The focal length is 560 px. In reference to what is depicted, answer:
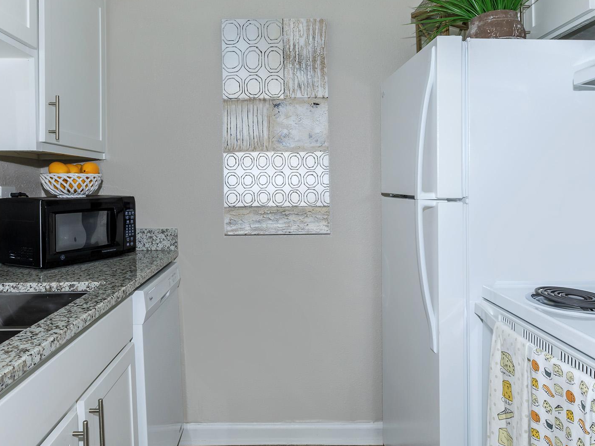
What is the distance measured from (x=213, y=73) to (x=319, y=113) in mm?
557

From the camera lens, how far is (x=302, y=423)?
284cm

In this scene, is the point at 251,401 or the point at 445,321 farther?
the point at 251,401

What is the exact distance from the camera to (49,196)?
8.32ft

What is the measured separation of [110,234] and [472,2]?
1.70 metres

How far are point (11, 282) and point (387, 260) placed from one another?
1464mm

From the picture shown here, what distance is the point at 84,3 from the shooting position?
2385mm

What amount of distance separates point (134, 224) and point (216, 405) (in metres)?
0.98

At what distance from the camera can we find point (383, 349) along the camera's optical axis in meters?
2.63

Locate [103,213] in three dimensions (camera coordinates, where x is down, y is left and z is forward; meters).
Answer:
(-0.04, 0.82, 2.39)

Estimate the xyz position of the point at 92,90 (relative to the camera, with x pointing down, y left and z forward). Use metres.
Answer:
(-0.60, 0.92, 2.50)

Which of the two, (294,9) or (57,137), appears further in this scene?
(294,9)

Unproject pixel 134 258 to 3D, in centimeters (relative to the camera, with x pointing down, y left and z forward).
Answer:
(15, 70, 246)

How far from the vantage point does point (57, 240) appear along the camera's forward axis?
6.99ft

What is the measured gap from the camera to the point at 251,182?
2734mm

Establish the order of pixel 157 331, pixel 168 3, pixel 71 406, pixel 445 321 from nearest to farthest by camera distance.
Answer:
pixel 71 406 → pixel 445 321 → pixel 157 331 → pixel 168 3

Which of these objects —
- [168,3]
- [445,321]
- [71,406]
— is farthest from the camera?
[168,3]

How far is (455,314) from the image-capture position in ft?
5.94

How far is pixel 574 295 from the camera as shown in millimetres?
1586

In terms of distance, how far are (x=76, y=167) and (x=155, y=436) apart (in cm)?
116

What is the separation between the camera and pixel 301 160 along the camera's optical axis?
8.97 feet

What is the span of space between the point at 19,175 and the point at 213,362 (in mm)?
1259

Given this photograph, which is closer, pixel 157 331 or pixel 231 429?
pixel 157 331
